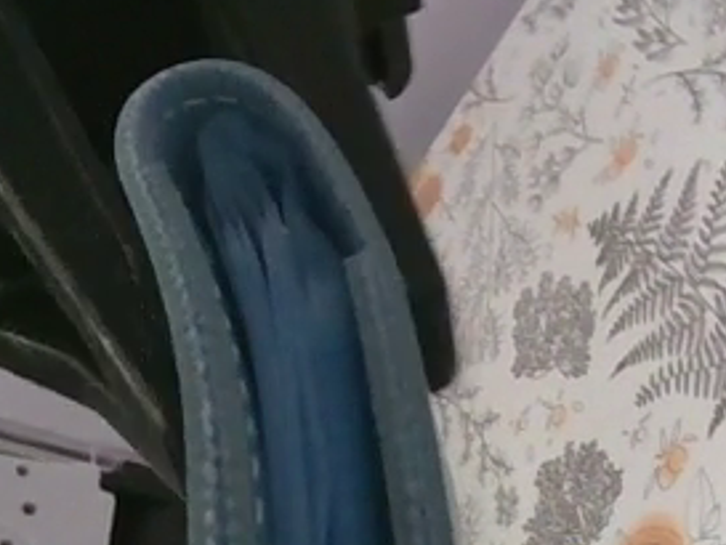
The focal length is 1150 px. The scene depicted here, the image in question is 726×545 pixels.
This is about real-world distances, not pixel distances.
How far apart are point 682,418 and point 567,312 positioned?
0.10 m

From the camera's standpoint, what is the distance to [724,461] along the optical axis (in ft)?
1.30

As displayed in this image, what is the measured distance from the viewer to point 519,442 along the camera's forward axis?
1.677 ft

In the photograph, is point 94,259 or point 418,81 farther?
point 418,81

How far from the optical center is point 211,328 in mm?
77

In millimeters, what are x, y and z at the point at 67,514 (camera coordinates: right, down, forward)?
(-128, 105, 495)

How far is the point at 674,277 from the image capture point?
454 mm

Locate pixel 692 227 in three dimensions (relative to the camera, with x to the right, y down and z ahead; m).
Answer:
(0.132, -0.018, 0.455)

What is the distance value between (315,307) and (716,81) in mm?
427

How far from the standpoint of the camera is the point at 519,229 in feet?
1.88

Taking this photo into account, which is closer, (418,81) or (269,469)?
(269,469)

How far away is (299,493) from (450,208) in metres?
0.58

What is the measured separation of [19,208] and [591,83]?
476mm

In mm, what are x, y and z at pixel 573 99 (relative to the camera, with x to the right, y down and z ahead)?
(105, -86, 568)

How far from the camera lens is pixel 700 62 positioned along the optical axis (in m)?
0.49

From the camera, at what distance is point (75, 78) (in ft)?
0.41

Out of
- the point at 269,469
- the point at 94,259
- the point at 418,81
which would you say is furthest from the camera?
the point at 418,81

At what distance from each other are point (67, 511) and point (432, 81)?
37.4 centimetres

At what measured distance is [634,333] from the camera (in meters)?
0.47

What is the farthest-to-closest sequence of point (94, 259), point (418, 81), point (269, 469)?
point (418, 81) > point (94, 259) > point (269, 469)

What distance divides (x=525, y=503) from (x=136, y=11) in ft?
1.31

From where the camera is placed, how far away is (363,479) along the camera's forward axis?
74mm
